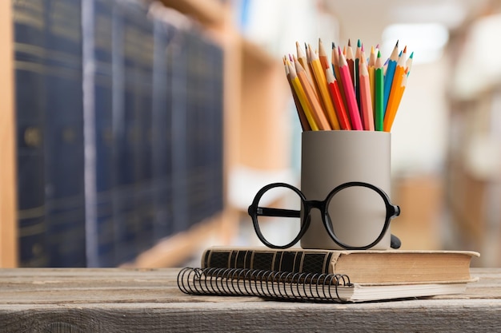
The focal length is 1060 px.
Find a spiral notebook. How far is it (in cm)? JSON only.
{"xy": [302, 287], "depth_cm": 90.5}
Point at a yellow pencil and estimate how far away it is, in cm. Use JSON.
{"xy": [323, 90], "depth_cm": 96.0}
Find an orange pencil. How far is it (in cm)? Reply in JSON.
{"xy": [394, 91], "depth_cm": 96.5}
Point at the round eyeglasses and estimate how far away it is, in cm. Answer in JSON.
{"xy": [296, 212], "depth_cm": 99.7}
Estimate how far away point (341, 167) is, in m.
0.966
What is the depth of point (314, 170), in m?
0.974
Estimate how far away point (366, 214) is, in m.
0.956
